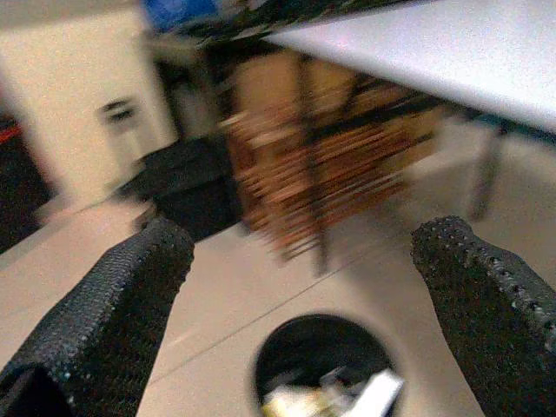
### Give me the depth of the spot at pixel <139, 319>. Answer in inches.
Estimated at 2.8 inches.

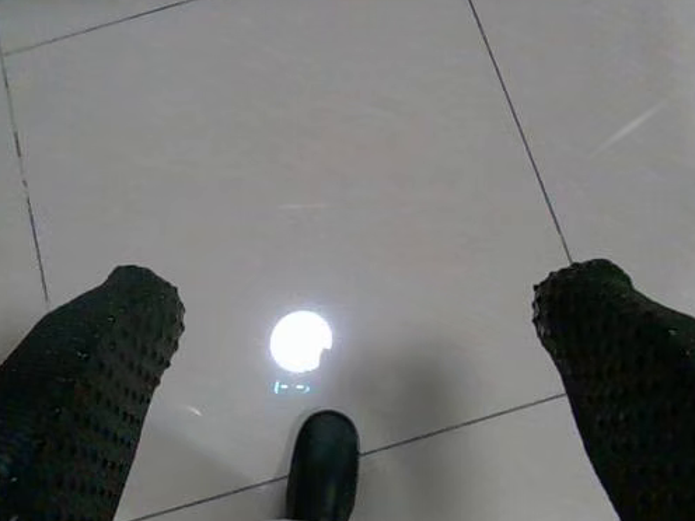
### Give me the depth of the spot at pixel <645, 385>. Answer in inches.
Estimated at 3.0 inches.

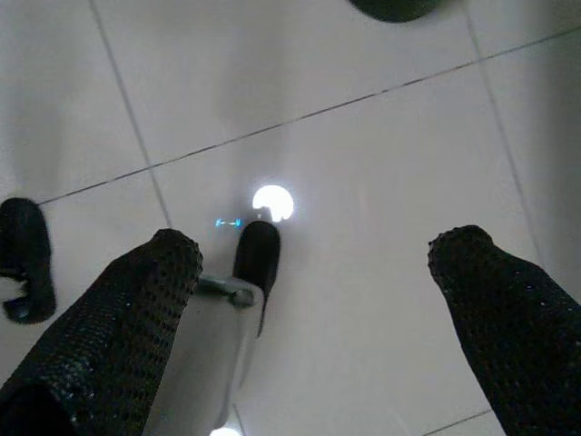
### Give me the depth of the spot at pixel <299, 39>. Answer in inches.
Estimated at 22.5 inches.

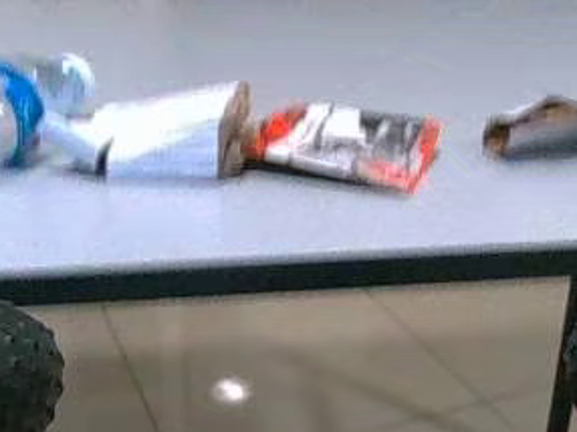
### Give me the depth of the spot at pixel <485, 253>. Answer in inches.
Estimated at 13.2 inches.

